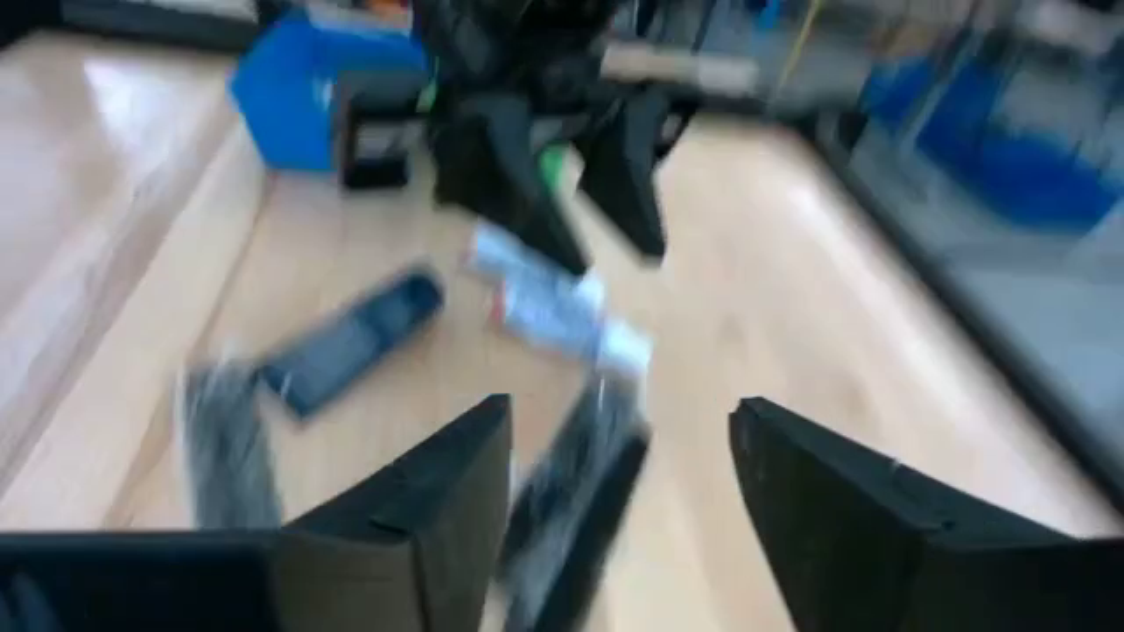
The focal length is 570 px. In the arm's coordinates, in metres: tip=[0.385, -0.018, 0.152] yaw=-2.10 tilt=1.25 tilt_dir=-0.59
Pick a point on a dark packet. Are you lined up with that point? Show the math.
Dark packet: at (352, 343)
Spot straight below the gripper: below the image
Offset right in the image ~ -0.100 m
Offset up in the image ~ 0.141 m
Image right, in the arm's axes = (cos(yaw), sin(yaw)) = (cos(-2.10), sin(-2.10)) = (-0.505, -0.863)
Image up, in the arm's axes = (-sin(yaw), cos(yaw)) = (0.863, -0.505)
Move = offset right * image right + offset up * image up = -0.100 * (-0.505, -0.863) + 0.141 * (0.863, -0.505) = (0.172, 0.015) m
New position = tip + move = (0.385, -0.018) + (0.172, 0.015) = (0.557, -0.003) m
Distance to move = sqrt(0.172**2 + 0.015**2) = 0.173 m
Lined up (within 0.02 m)? 0.173 >= 0.02, so no
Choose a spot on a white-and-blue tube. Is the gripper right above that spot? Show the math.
White-and-blue tube: at (554, 308)
Spot straight below the gripper: below the image
Offset right in the image ~ 0.002 m
Offset up in the image ~ 0.192 m
Image right, in the arm's axes = (cos(yaw), sin(yaw)) = (cos(-2.10), sin(-2.10)) = (-0.505, -0.863)
Image up, in the arm's axes = (-sin(yaw), cos(yaw)) = (0.863, -0.505)
Move = offset right * image right + offset up * image up = 0.002 * (-0.505, -0.863) + 0.192 * (0.863, -0.505) = (0.165, -0.099) m
New position = tip + move = (0.385, -0.018) + (0.165, -0.099) = (0.550, -0.117) m
Distance to move = sqrt(0.165**2 + (-0.099)**2) = 0.192 m
Lined up (within 0.02 m)? 0.192 >= 0.02, so no
